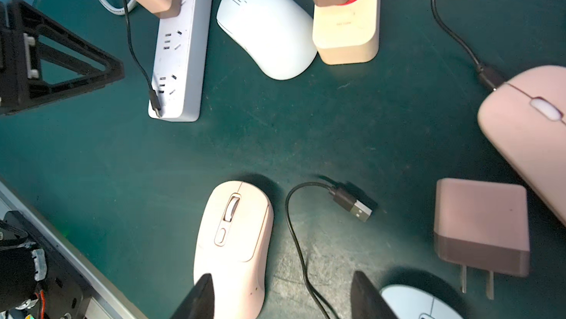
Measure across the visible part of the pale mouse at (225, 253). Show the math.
Physical size ≈ 5.6 cm
Opposite edges: (195, 250), (265, 258)
Apparent size = sqrt((265 - 195)^2 + (258 - 250)^2) = 70 px
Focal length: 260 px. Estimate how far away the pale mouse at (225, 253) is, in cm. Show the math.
Distance = focal length * physical size / apparent size = 260 * 5.6 / 70 = 20.8 cm
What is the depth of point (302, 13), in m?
0.215
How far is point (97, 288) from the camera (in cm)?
28.4
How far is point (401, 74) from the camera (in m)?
0.200
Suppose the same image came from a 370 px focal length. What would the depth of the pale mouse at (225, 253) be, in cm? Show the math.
Distance = focal length * physical size / apparent size = 370 * 5.6 / 70 = 29.6 cm
